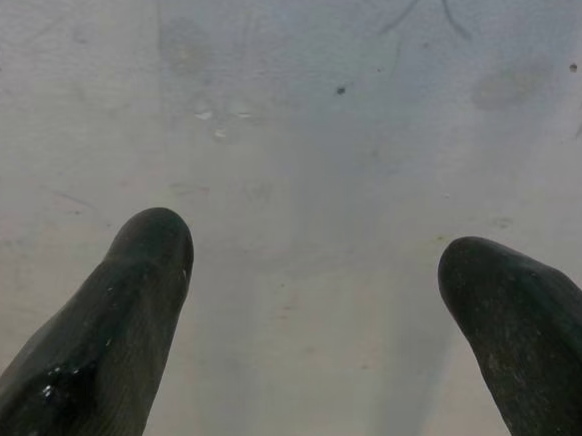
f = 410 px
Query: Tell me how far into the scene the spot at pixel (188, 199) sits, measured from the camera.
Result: 50 cm.
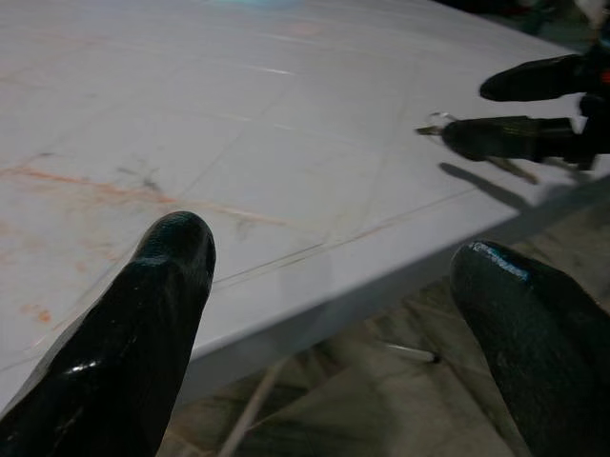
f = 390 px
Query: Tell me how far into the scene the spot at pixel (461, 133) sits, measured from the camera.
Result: 28 cm.
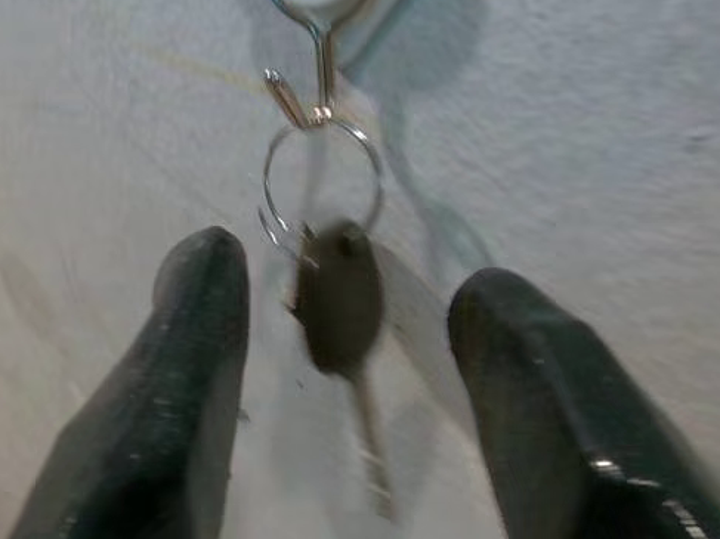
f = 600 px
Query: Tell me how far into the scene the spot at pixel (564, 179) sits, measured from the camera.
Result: 11 cm.
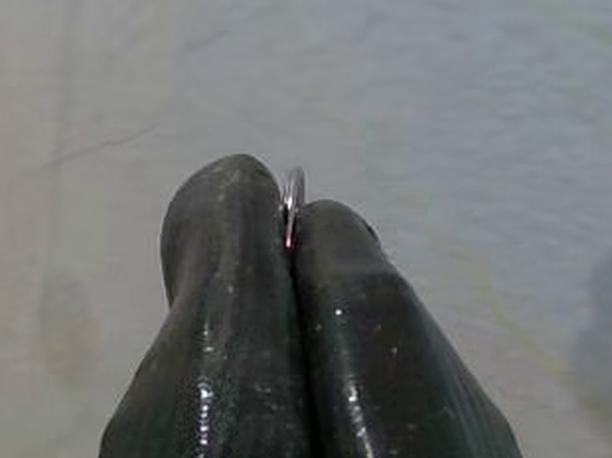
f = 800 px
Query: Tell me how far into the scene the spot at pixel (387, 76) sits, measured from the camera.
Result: 19 cm.
